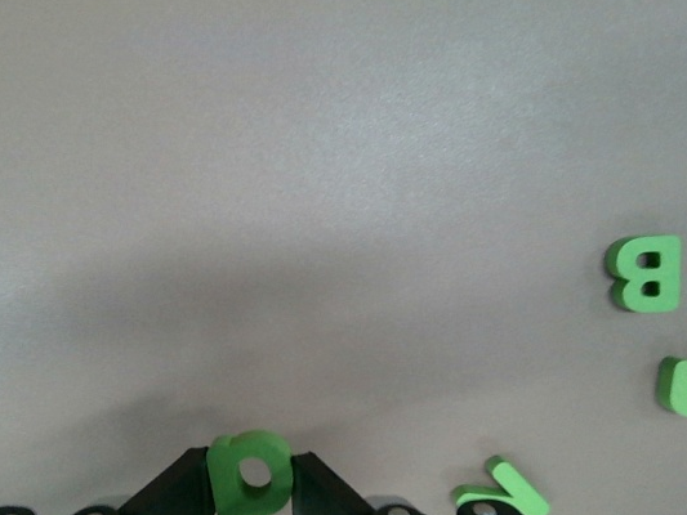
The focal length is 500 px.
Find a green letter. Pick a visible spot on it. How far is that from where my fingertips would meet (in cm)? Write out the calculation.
Where the fingertips would meet: pixel (254, 465), depth: about 16.4 cm
Green letter: pixel (646, 287), depth: about 18.9 cm
Ahead = object depth - fingertip depth = 18.9 - 16.4 = 2.5 cm
Right of the fingertips: about 14.8 cm
Down from the fingertips: about -5.8 cm
Distance = sqrt(ahead^2 + right^2 + down^2) = sqrt(2.5^2 + 14.8^2 + (-5.8)^2) = 16.1 cm
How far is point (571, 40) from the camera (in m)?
0.186
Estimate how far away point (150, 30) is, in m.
0.192
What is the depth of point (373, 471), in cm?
20.9
